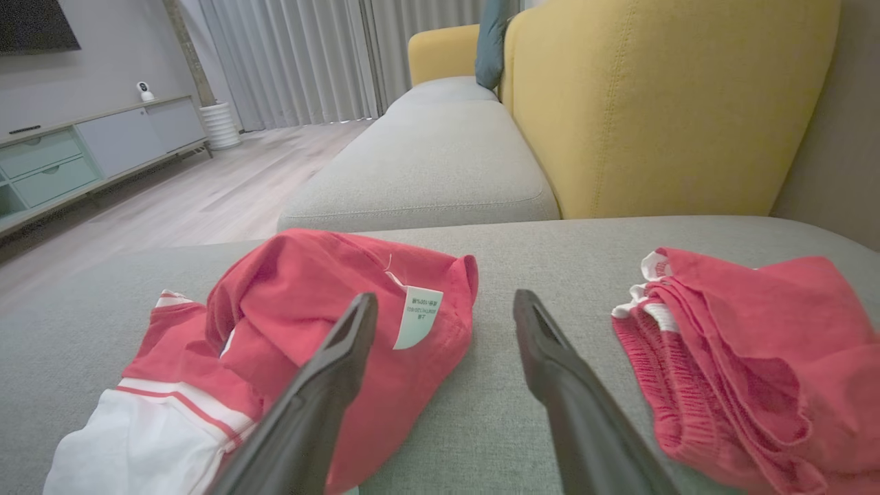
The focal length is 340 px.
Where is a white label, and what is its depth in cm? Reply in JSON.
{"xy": [419, 315], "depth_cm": 18.6}
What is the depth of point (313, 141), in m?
2.912
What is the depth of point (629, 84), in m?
0.437
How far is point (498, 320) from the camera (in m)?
0.273
